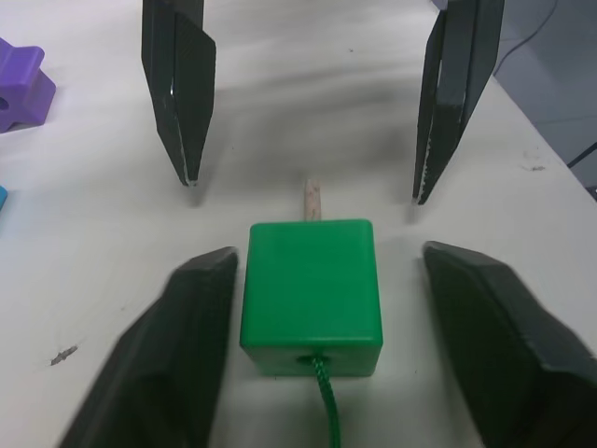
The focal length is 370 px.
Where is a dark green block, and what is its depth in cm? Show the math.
Pixel: (312, 294)
Opposite edges: (244, 298), (378, 298)
Size in pixels = 378 − 244 = 134 px
Real size ≈ 2.8 cm
Depth = focal length × real size ÷ size in pixels = 370 × 2.8 ÷ 134 = 7.7 cm
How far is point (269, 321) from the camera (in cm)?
7.7
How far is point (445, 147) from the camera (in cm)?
9.6
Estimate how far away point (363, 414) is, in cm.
8.5
